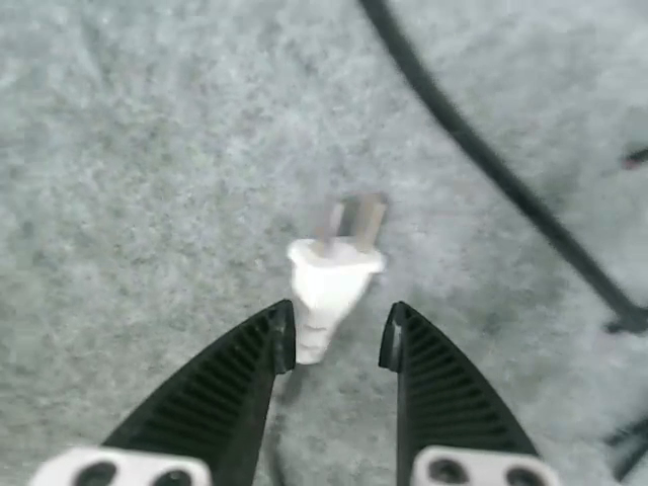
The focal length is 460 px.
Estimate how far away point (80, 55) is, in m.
0.11
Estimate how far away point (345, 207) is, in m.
0.13
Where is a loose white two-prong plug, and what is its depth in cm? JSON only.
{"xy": [326, 280], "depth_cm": 12.2}
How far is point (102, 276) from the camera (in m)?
0.13
